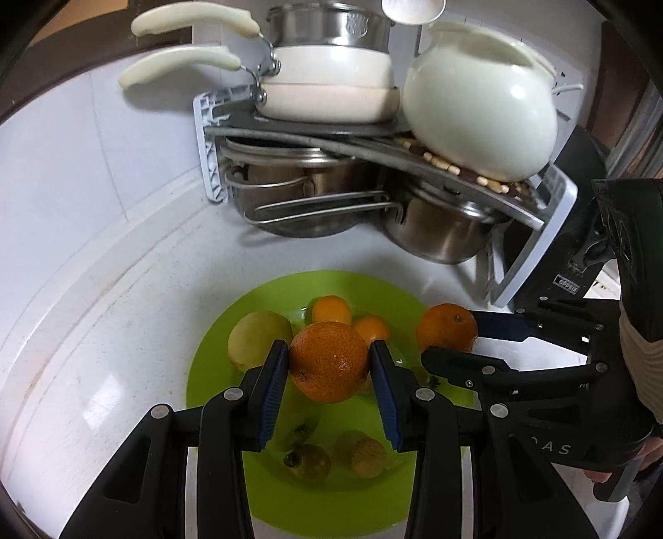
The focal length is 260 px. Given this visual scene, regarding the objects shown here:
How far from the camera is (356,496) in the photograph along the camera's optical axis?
0.123 meters

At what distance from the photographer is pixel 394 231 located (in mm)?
298

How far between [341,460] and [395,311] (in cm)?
13.4

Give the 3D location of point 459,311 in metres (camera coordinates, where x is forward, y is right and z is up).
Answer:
(0.144, 0.082, -0.019)

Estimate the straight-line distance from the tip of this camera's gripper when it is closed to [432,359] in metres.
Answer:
0.061

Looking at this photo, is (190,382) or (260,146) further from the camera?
(260,146)

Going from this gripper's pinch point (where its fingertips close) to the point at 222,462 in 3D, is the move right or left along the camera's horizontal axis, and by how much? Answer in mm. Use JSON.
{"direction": "left", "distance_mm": 26}

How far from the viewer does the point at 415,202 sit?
0.833 feet

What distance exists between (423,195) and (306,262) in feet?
0.474

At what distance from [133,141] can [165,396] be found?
27.0cm

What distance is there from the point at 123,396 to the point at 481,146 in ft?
1.186

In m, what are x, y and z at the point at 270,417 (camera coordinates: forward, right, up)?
(0.078, -0.020, -0.047)

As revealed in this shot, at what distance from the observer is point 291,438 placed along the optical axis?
0.128 m

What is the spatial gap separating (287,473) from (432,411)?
12.5 cm

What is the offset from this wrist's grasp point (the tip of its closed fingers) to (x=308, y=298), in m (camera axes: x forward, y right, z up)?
(0.098, -0.018, 0.019)

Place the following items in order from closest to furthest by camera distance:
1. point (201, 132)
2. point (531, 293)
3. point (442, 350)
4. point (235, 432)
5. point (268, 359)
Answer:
point (235, 432)
point (268, 359)
point (442, 350)
point (531, 293)
point (201, 132)

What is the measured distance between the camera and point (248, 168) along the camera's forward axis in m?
0.244

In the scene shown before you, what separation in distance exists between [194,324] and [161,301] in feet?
0.177

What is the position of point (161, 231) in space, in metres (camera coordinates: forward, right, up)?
(0.278, -0.220, 0.065)

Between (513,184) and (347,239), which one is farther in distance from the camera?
(347,239)

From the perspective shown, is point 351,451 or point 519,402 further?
point 351,451

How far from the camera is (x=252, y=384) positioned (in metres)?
0.084

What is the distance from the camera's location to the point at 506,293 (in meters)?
0.213

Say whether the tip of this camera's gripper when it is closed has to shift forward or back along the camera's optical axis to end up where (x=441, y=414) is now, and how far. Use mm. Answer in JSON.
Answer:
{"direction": "back", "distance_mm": 66}

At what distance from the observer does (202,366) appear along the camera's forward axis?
16.9 cm

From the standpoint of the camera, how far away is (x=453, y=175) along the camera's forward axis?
17.9cm

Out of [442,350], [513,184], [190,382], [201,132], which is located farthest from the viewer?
[201,132]
